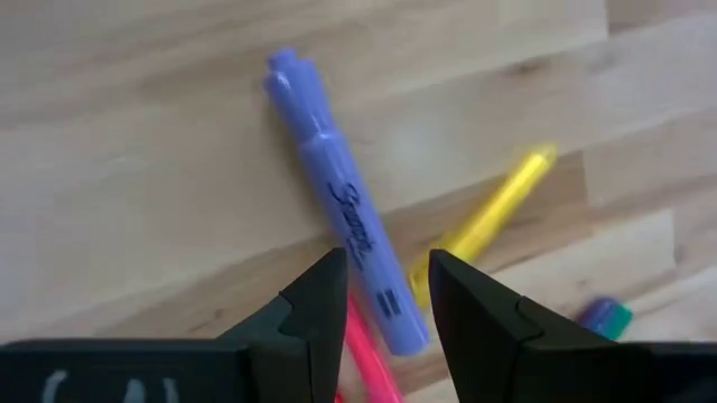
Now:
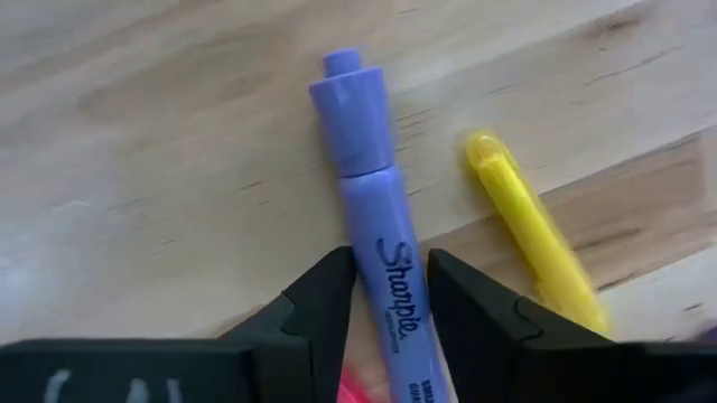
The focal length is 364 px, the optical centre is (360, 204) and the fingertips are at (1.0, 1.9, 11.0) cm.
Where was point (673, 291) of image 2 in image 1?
[568, 267]
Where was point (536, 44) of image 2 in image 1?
[470, 75]
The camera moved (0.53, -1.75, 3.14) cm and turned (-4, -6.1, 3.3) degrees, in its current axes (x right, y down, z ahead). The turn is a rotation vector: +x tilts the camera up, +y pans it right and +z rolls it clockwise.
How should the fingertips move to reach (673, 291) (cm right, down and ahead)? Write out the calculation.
Same point in image 1: (568, 267)
Lens distortion: small
With the camera's turn undone = (568, 267) rotated by (4, 6.1, -3.3) degrees = (624, 231)
Parallax in y = 231 - 291 = -60 px
Pixels from centre = 231 - 204 = 27 px
Depth = (focal length * move down - pixels from centre * move ahead) / parallax = (364 * (-1.75) - 27 * 3.14) / (-60) = (-637 - 84.78) / (-60) = -721.78 / (-60) = 12.0 cm
Right of the camera: about 10.5 cm
Down from the camera: about 2.9 cm
Offset = (right, down, depth) - fingertips = (10.5, 2.9, 12.0) - (1.0, 1.9, 11.0) = (9.5, 1.0, 1.0) cm
Would closing now pinch that exact spot? no
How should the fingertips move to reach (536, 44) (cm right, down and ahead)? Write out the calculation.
Same point in image 1: (470, 75)
Lens distortion: small
With the camera's turn undone = (470, 75) rotated by (4, 6.1, -3.3) degrees = (509, 32)
Parallax in x = 509 - 536 = -27 px
Pixels from centre = 509 - 360 = 149 px
Depth = (focal length * move right - pixels from centre * move ahead) / parallax = (364 * 0.53 - 149 * 3.14) / (-27) = (192.92 - 467.86) / (-27) = -274.94 / (-27) = 10.2 cm
Right of the camera = (x - centre x) * depth / focal length = (536 - 360) * 10.2 / 364 = 4.9 cm
Down from the camera = (y - centre y) * depth / focal length = (44 - 204) * 10.2 / 364 = -4.5 cm
Offset = (right, down, depth) - fingertips = (4.9, -4.5, 10.2) - (1.0, 1.9, 11.0) = (3.9, -6.4, -0.8) cm
Would closing now pinch that exact spot? no
